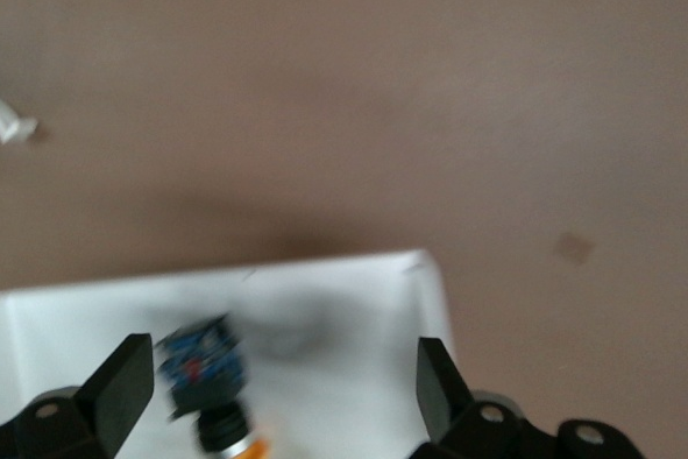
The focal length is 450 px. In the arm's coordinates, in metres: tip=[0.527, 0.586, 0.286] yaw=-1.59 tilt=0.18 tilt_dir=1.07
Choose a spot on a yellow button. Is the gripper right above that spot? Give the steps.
Yellow button: pixel (213, 383)
Where the gripper would land: (325, 276)
Offset right in the picture ~ -0.059 m
Offset up in the picture ~ -0.053 m
Picture right, in the arm's axes = (cos(yaw), sin(yaw)) = (cos(-1.59), sin(-1.59)) = (-0.019, -1.000)
Picture up, in the arm's axes = (-sin(yaw), cos(yaw)) = (1.000, -0.019)
Move = offset right * picture right + offset up * picture up = -0.059 * (-0.019, -1.000) + (-0.053) * (1.000, -0.019) = (-0.052, 0.060) m
Goal = tip + move = (0.527, 0.586) + (-0.052, 0.060) = (0.475, 0.646) m
Length of the move = sqrt((-0.052)**2 + 0.060**2) = 0.079 m
Lined up (within 0.02 m)? 0.079 >= 0.02, so no
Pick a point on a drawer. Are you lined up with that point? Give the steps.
Drawer: pixel (327, 296)
Where the gripper would land: (325, 276)
Offset right in the picture ~ 0.000 m
Offset up in the picture ~ -0.012 m
Picture right, in the arm's axes = (cos(yaw), sin(yaw)) = (cos(-1.59), sin(-1.59)) = (-0.019, -1.000)
Picture up, in the arm's axes = (-sin(yaw), cos(yaw)) = (1.000, -0.019)
Move = offset right * picture right + offset up * picture up = 0.000 * (-0.019, -1.000) + (-0.012) * (1.000, -0.019) = (-0.012, 0.000) m
Goal = tip + move = (0.527, 0.586) + (-0.012, 0.000) = (0.515, 0.586) m
Length of the move = sqrt((-0.012)**2 + 0.000**2) = 0.012 m
Lined up (within 0.02 m)? 0.012 < 0.02, so yes
